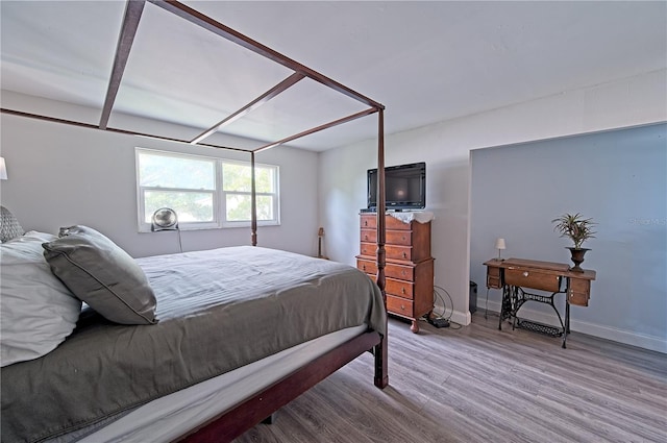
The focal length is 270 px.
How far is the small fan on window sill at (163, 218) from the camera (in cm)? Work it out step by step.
Edges: (151, 219), (178, 219)
Real size ≈ 31.7 cm
Size in the image = 178 - 151 = 27 px
Distance = focal length × real size / size in the image = 270 × 31.7 / 27 = 317.0 cm
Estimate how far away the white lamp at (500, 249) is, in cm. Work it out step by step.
Edges: (500, 237), (500, 261)
Real size ≈ 26.9 cm
Size in the image = 261 - 237 = 24 px
Distance = focal length × real size / size in the image = 270 × 26.9 / 24 = 302.6 cm
